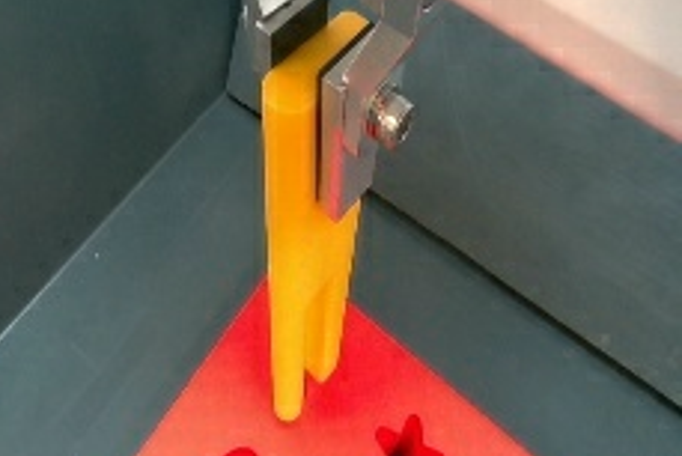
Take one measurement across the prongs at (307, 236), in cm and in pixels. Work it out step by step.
True size: about 15.3 cm
Edges: (299, 416), (316, 35)
Size in the image = sqrt((316 - 299)^2 + (416 - 35)^2) = 381 px
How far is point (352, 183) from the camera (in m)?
0.142
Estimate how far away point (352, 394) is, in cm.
26.3
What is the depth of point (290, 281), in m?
0.171
